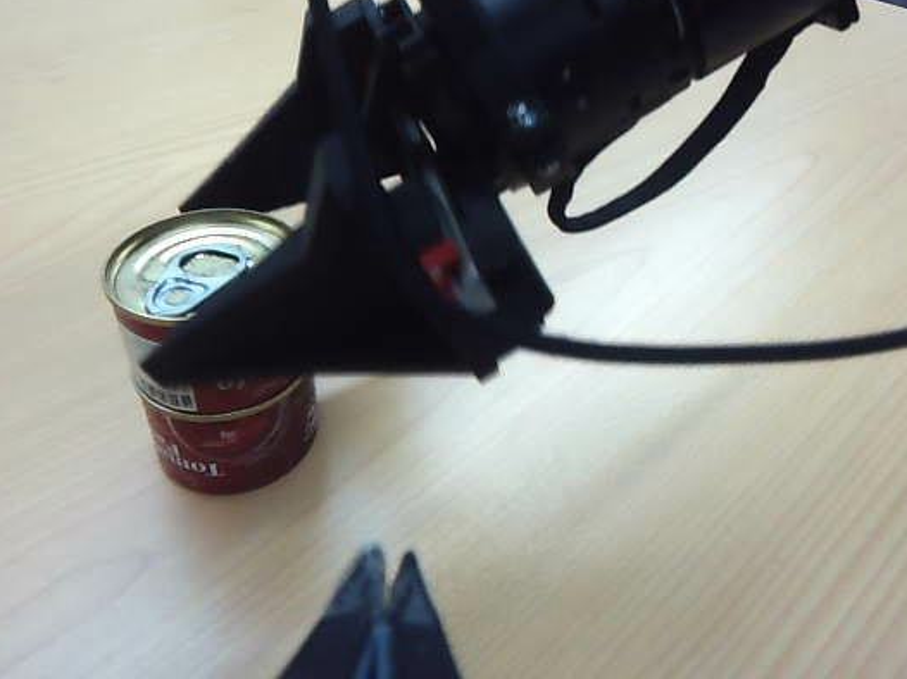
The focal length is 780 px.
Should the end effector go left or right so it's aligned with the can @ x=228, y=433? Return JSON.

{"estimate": "left"}

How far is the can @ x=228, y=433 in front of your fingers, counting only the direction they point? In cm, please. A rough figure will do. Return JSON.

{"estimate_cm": 12}

